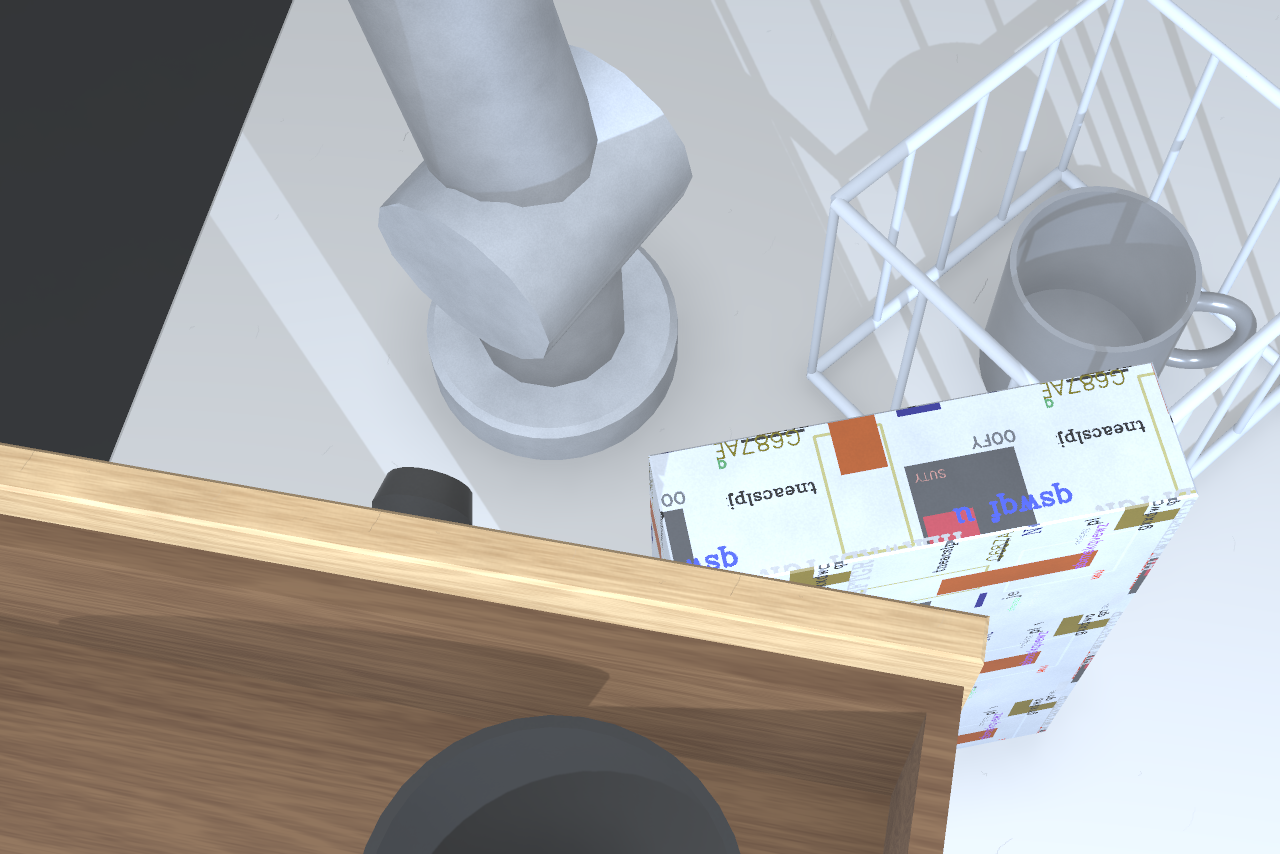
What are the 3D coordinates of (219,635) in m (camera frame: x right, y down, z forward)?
(-0.114, 0.056, 0.509)

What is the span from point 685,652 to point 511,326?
410 millimetres

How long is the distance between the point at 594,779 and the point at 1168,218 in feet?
1.794

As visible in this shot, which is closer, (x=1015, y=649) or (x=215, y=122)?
(x=1015, y=649)

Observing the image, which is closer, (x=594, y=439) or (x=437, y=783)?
(x=437, y=783)

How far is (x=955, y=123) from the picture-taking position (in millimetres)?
1056

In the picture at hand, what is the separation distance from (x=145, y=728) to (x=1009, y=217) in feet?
2.055

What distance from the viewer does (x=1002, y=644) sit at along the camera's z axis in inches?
29.81

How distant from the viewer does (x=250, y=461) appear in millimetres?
977

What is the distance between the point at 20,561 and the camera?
0.482 metres

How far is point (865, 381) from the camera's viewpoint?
990mm

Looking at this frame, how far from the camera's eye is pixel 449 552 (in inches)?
17.62

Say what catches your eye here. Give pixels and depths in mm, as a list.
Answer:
- mug (1103, 290): 996 mm

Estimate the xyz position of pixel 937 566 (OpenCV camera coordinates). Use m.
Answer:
(0.103, 0.049, 0.653)

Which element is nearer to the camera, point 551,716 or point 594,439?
point 551,716

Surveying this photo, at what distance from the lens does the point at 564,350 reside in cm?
92.0

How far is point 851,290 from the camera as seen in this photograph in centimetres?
101.3

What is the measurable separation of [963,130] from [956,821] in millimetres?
390
